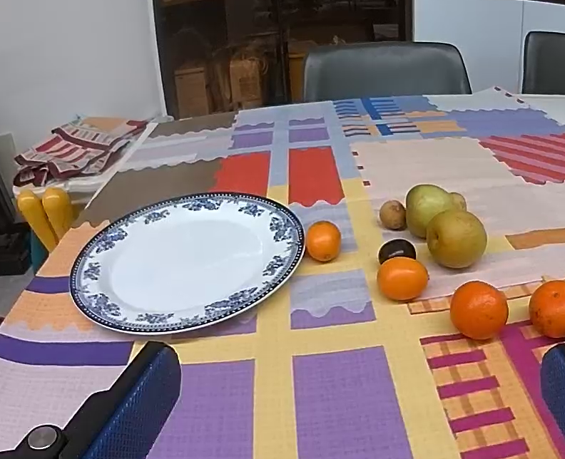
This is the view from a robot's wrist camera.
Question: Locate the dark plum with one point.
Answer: (396, 251)

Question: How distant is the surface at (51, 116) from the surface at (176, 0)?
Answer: The straight-line distance between the surface at (176, 0) and the surface at (51, 116) is 33.1 inches.

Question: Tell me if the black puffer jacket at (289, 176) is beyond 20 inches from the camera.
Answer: I can't find the black puffer jacket in this picture.

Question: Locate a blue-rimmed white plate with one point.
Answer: (187, 261)

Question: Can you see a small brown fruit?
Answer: yes

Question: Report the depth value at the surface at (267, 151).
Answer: The photo places the surface at (267, 151) at a depth of 24.3 inches.

